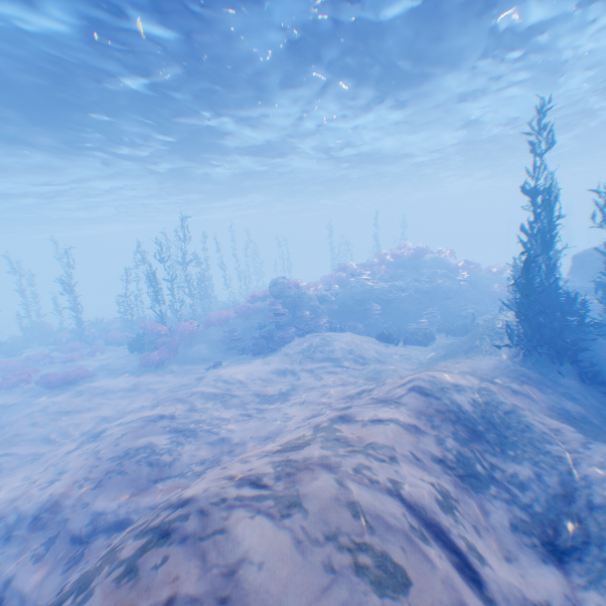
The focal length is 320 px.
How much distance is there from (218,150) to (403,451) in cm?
2348

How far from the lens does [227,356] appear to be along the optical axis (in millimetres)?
16928

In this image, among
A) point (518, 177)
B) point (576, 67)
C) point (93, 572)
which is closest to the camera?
point (93, 572)

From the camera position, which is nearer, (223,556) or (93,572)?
(223,556)

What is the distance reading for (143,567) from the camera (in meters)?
2.36

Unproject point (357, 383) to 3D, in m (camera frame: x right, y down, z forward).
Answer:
(1.66, 2.51, 9.79)

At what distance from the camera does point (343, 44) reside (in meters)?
12.2

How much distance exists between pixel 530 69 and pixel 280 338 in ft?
59.1

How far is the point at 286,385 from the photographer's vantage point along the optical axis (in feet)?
35.2

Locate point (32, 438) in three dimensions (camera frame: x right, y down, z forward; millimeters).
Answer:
(-8994, 4510, 10378)

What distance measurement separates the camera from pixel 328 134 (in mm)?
21945

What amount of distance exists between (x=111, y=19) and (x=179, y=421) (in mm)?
11993

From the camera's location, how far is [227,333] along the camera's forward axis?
17.5 m

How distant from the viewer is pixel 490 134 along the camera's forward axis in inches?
1043

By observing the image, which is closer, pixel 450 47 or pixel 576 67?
pixel 450 47

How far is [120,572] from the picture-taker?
7.99ft

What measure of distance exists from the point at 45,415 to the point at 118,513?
30.5 feet

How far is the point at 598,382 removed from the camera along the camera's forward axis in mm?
8096

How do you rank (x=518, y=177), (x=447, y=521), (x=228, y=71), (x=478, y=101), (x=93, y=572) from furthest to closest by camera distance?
(x=518, y=177) → (x=478, y=101) → (x=228, y=71) → (x=447, y=521) → (x=93, y=572)

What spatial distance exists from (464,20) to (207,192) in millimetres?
30126

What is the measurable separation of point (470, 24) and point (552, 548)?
51.8 ft

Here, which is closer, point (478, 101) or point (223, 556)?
point (223, 556)

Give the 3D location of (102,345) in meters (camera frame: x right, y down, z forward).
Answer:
(-13.57, 2.88, 21.32)
